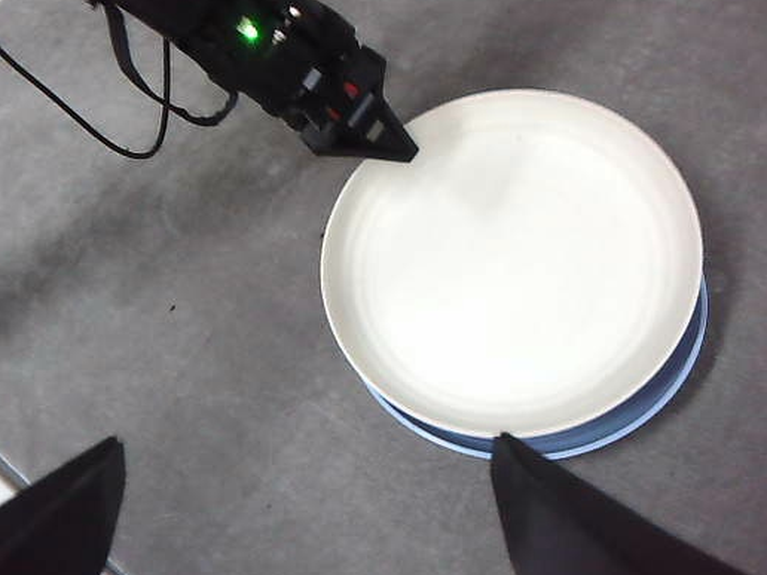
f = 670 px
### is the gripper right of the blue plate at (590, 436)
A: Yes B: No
B

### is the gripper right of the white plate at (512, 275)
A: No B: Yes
A

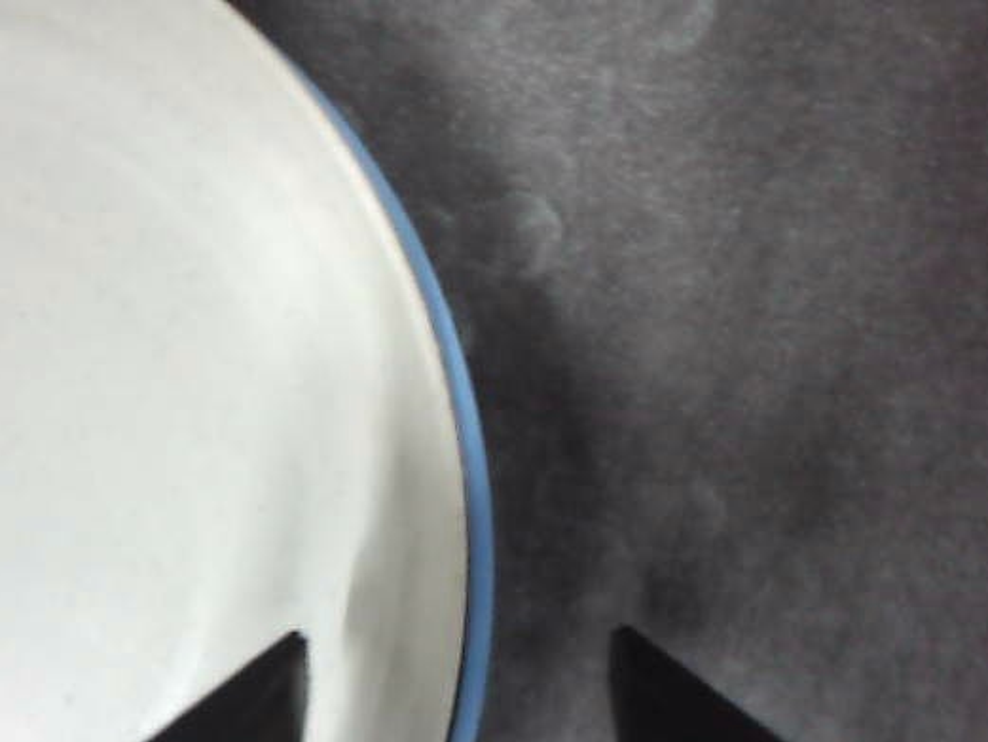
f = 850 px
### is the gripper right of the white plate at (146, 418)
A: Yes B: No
A

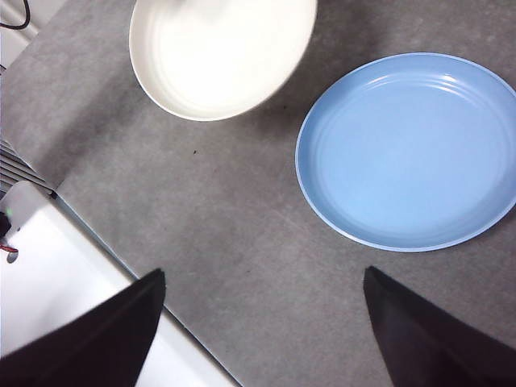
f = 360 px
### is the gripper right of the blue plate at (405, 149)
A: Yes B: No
B

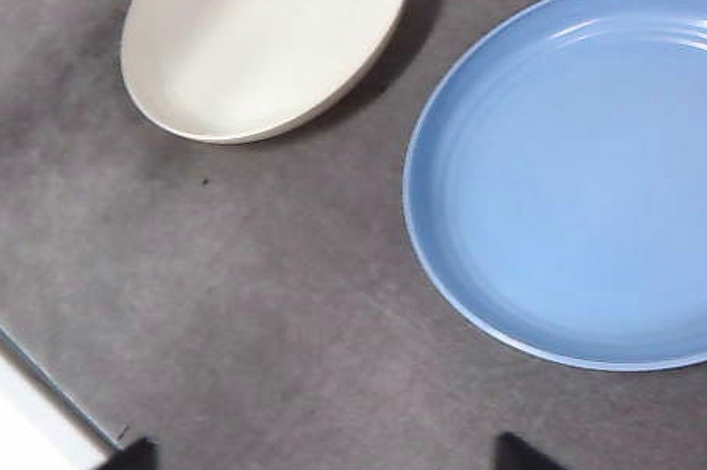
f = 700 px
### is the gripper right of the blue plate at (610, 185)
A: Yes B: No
B

